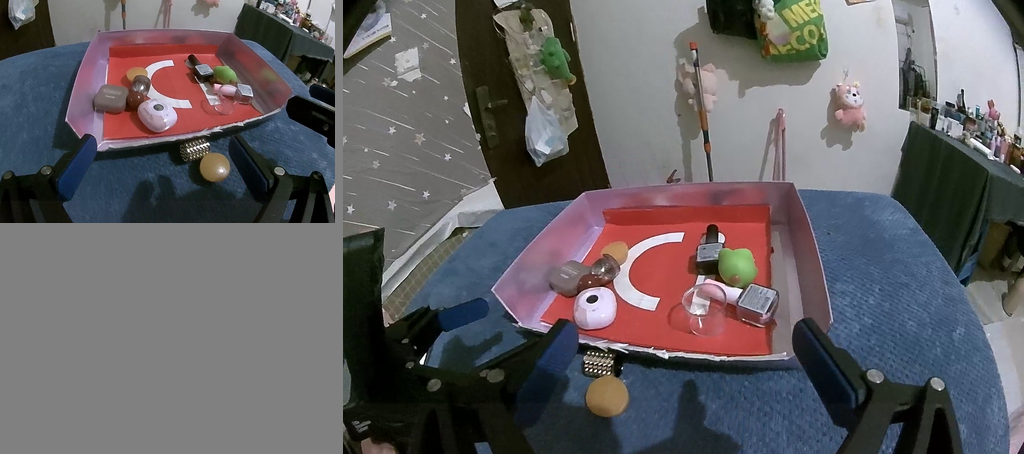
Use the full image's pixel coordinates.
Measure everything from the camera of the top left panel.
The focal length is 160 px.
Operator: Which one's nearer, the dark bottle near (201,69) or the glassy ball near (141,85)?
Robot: The glassy ball.
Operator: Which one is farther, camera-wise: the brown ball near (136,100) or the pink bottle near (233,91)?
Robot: The pink bottle.
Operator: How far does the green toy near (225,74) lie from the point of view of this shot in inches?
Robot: About 10.7 in.
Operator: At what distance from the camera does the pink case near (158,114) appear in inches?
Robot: About 7.9 in.
